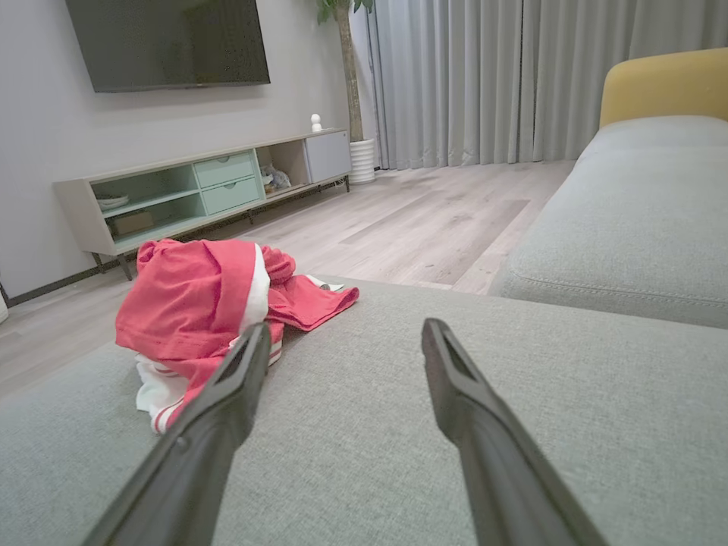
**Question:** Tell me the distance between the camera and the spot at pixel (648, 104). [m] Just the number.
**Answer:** 2.20

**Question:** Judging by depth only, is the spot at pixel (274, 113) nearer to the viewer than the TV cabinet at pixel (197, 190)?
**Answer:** no

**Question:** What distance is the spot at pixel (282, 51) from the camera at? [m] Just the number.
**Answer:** 2.87

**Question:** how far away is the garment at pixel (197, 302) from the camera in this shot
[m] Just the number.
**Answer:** 0.30

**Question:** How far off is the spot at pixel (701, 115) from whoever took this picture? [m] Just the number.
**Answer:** 2.06

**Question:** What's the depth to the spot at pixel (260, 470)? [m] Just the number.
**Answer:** 0.22

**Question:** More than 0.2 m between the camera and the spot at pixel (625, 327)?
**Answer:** yes

